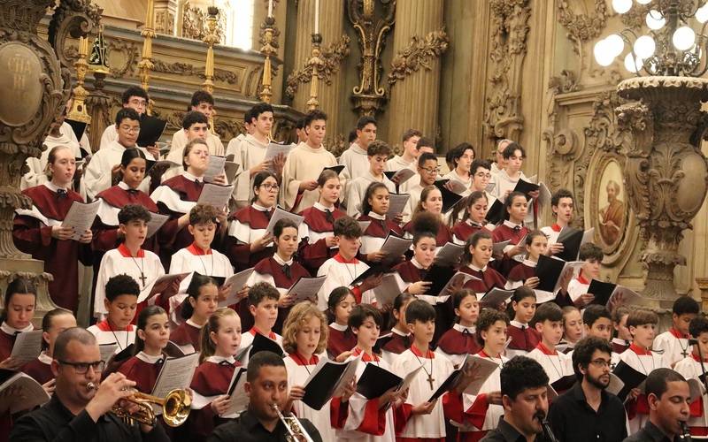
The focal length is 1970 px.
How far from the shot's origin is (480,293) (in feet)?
53.7

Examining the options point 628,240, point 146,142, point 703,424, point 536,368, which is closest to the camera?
point 536,368

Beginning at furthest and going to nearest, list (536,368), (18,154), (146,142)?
(146,142) > (18,154) > (536,368)

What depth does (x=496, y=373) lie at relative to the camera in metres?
13.8

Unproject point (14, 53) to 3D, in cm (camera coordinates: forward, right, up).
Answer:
(1156, -199, 98)

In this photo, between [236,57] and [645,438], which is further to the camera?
[236,57]

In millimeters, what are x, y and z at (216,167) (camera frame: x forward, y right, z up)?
(16854, -1175, 457)

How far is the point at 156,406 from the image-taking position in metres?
9.53

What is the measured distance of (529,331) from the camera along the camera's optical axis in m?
15.1

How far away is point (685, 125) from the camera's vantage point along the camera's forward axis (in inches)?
670

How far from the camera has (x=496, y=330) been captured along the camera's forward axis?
13637 millimetres

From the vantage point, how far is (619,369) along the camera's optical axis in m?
14.1

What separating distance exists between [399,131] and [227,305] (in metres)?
14.7

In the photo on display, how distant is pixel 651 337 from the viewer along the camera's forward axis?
15533mm

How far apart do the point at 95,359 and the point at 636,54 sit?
9.79 m

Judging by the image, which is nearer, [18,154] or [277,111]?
[18,154]

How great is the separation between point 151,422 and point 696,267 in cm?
1372

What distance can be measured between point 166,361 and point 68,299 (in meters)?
5.27

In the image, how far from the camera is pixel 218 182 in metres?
16.7

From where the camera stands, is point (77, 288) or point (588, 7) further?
point (588, 7)

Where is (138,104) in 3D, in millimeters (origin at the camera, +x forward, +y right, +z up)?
(18318, -1999, 1080)

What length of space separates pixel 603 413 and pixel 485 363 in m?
1.22

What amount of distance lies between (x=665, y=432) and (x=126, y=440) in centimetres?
316
